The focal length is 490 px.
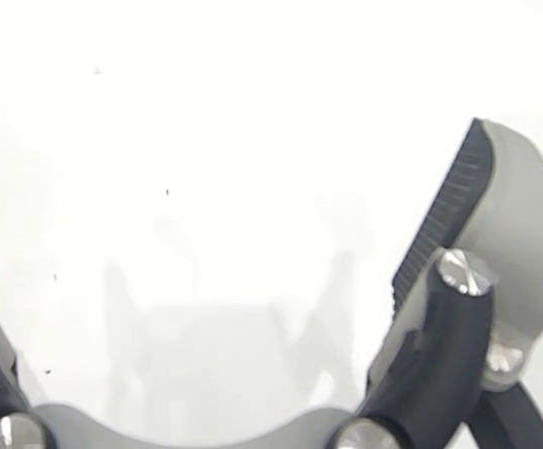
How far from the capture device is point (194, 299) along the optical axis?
262mm

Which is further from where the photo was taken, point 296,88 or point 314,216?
point 296,88

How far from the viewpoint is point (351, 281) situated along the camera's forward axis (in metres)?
0.266

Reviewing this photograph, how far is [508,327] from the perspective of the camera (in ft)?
0.283

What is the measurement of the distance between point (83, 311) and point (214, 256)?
0.076 m

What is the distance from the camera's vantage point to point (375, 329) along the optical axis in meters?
0.259

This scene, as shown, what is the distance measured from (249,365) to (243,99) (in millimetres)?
152

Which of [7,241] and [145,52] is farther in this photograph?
[145,52]

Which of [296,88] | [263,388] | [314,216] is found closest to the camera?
[263,388]

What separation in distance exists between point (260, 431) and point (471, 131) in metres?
0.186

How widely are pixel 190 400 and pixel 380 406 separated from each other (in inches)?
7.45

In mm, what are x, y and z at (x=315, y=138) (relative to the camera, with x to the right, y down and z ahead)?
(29, -52, 292)

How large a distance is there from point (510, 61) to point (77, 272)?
0.284 m

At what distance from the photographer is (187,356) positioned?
0.254 meters

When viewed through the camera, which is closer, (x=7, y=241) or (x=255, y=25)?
(x=7, y=241)

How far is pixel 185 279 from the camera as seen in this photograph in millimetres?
265

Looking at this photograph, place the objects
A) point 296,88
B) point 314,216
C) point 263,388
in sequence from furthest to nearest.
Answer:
point 296,88, point 314,216, point 263,388

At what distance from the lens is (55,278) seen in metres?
0.264

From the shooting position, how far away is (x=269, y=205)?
0.279 metres

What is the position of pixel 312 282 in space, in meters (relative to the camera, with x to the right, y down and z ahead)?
(0.023, 0.027, 0.266)

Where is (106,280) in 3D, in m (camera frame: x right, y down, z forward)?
(-0.086, 0.030, 0.264)

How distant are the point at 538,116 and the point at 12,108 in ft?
1.060

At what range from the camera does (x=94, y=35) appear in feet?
1.041
